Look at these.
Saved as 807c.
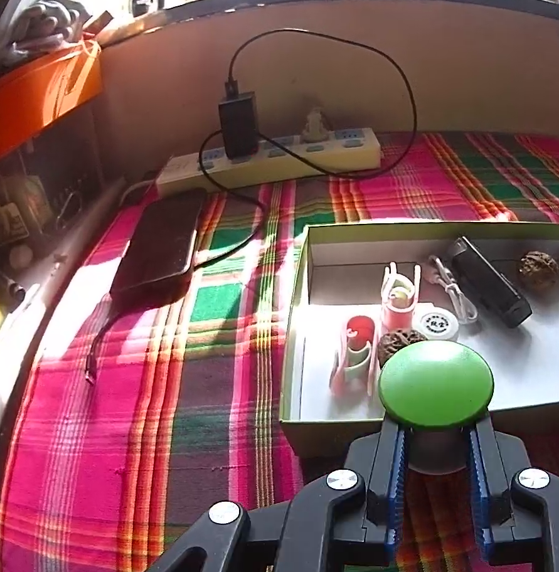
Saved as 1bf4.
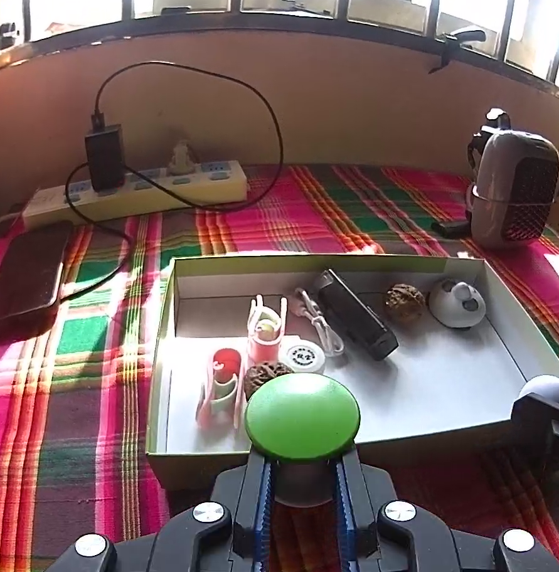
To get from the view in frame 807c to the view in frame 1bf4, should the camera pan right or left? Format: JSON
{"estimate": "right"}
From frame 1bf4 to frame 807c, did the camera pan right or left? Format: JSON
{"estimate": "left"}
